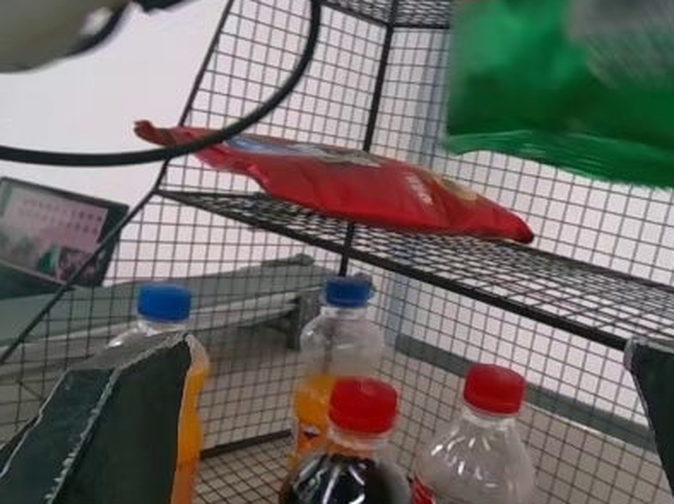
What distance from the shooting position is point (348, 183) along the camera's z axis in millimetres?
325

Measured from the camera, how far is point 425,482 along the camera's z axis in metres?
0.32

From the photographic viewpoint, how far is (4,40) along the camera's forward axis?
0.720ft

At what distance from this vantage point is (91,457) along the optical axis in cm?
6.7

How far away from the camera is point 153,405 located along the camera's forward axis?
8.5 centimetres
